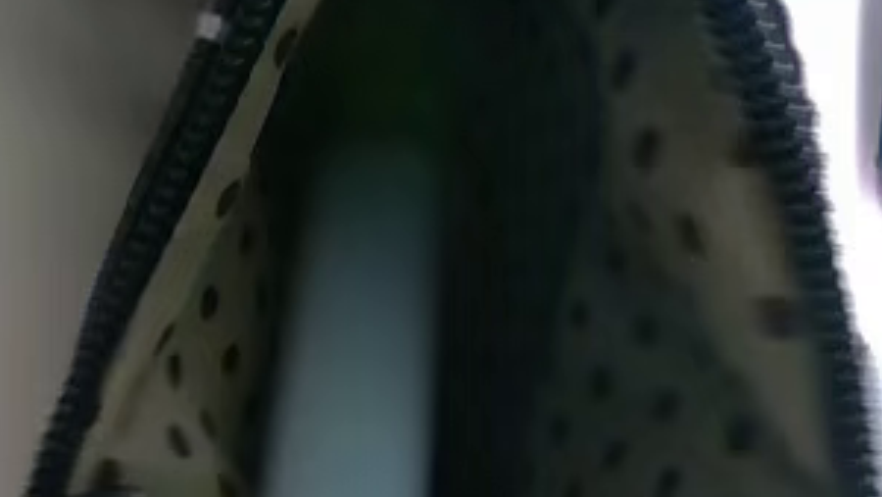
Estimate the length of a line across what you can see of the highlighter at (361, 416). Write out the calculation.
Physical span ≈ 1.8 cm
Endpoints: (276, 411), (434, 421)
Span in pixels = √((434 − 276)² + (421 − 411)²) = 158 px
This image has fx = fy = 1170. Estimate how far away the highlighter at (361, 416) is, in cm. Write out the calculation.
Depth = focal length × physical span ÷ span in pixels = 1170 × 1.8 ÷ 158 = 13.3 cm
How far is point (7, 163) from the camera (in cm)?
12.0
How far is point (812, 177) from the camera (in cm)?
9.8
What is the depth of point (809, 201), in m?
0.10
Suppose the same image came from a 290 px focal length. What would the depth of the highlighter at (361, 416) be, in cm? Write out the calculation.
Depth = focal length × physical span ÷ span in pixels = 290 × 1.8 ÷ 158 = 3.3 cm
